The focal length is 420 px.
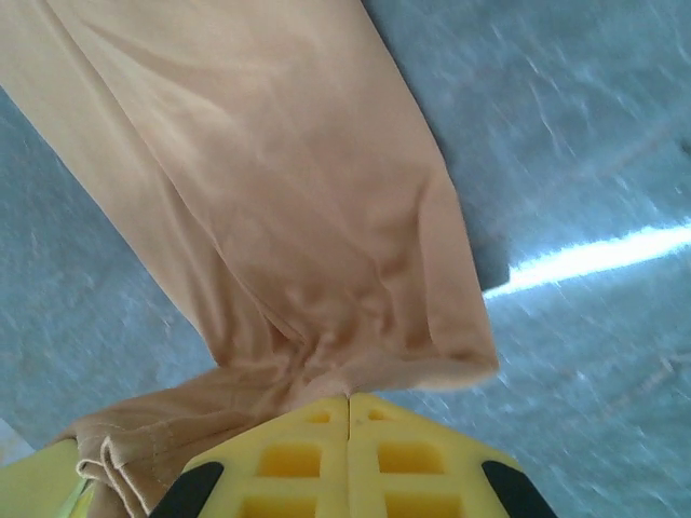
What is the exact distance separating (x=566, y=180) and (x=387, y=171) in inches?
2.68

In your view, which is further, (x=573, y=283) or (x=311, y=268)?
(x=311, y=268)

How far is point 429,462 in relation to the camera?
7.1 cm

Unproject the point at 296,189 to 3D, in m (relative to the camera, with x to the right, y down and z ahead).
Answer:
(-0.025, -0.031, 0.196)

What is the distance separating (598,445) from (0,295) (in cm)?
46.8

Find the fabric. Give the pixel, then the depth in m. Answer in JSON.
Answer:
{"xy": [271, 217], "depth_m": 0.208}

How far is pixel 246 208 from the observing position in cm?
21.0

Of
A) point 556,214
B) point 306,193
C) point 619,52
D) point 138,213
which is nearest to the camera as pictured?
point 619,52

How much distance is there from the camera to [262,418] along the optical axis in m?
0.201

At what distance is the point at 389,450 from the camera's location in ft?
0.229

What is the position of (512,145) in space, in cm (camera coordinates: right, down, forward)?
(6.0, -4.1, 15.6)

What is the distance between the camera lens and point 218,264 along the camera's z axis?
237 mm

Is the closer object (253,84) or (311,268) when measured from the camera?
(253,84)

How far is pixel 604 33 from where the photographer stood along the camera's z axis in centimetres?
13.0

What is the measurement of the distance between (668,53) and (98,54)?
23.0cm

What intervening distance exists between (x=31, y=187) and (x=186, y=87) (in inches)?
6.41

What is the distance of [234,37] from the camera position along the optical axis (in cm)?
17.2

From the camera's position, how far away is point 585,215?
15.8 cm
